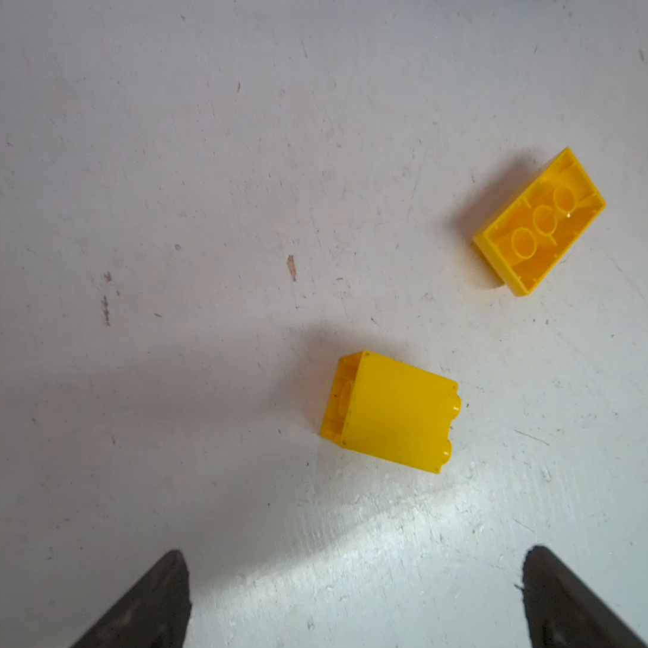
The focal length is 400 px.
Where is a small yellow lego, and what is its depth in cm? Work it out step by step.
Location: (392, 406)
Opposite edges: (381, 457), (407, 365)
Span in the image = sqrt((407 - 381)^2 + (457 - 365)^2) = 96 px
True span: about 3.1 cm
Distance = focal length * true span / span in the image = 400 * 3.1 / 96 = 12.9 cm
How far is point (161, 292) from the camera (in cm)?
14.8
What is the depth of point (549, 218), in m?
0.18
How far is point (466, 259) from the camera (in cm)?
18.7
